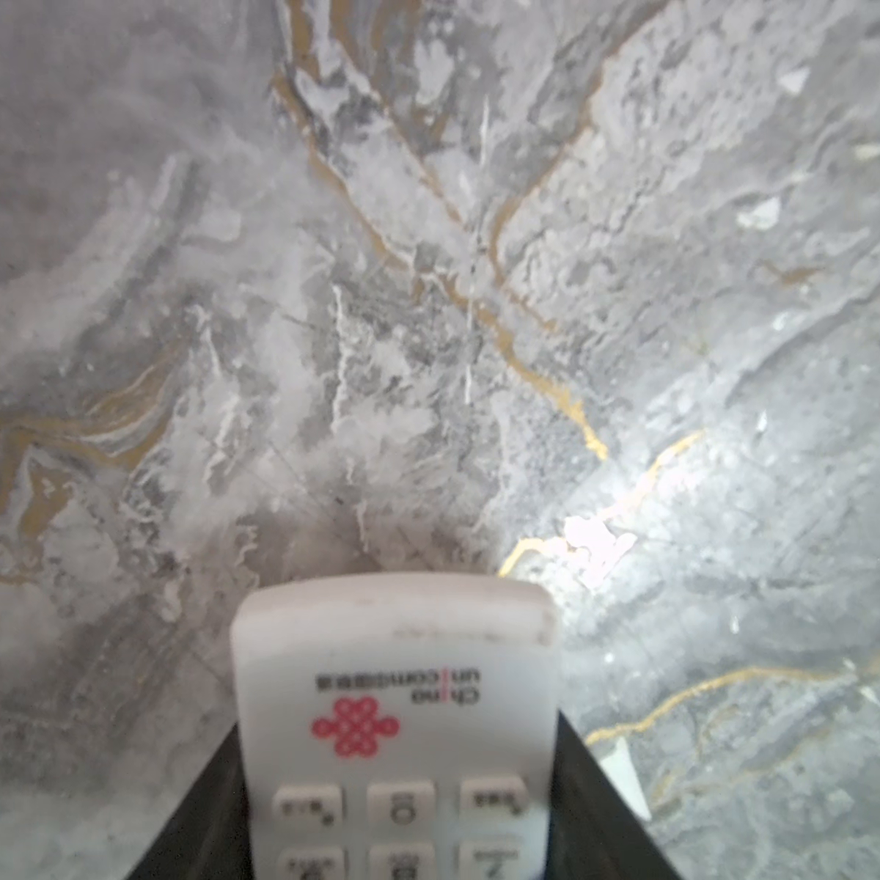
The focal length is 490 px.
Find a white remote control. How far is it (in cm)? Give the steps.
Pixel: (394, 673)
Edges: (238, 726), (555, 726)
Apparent size = 555 - 238 = 317 px
Actual size ≈ 4.7 cm
Depth = focal length × actual size / apparent size = 490 × 4.7 / 317 = 7.3 cm
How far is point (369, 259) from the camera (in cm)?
8.3
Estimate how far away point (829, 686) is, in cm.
10.1
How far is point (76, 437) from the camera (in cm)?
8.6
